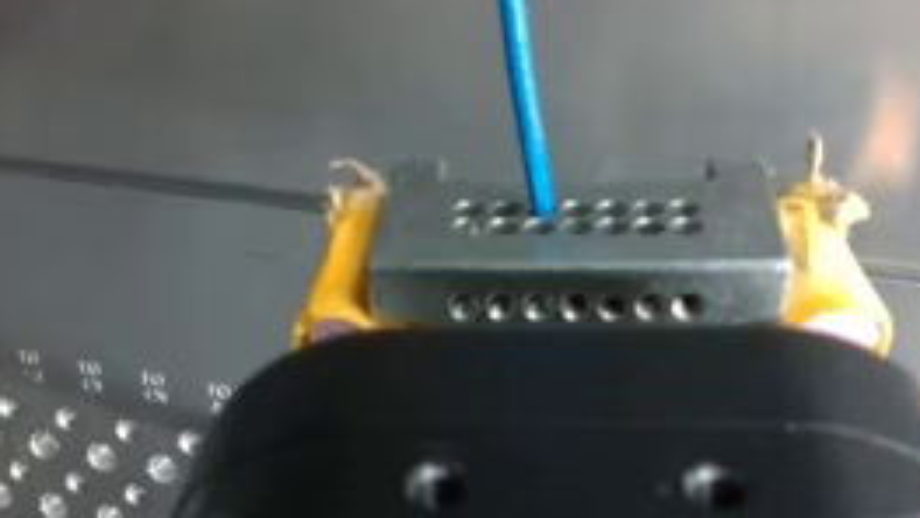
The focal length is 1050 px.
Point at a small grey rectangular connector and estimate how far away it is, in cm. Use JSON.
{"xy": [659, 253], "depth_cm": 11.9}
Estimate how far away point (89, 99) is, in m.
0.255
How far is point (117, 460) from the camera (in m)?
0.298
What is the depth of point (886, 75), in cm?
19.9
